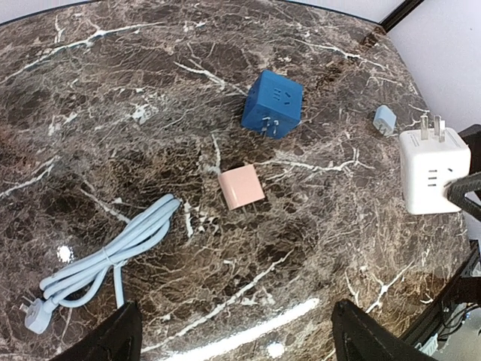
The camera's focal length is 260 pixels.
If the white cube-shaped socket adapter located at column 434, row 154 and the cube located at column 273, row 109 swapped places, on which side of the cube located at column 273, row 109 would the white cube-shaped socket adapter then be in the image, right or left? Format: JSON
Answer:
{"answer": "left"}
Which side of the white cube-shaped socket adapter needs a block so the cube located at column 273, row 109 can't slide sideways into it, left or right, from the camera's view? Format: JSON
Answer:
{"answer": "left"}
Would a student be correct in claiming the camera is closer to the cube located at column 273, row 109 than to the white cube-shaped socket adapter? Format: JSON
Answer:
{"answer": "no"}
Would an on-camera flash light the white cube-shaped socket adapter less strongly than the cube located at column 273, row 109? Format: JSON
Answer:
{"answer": "no"}
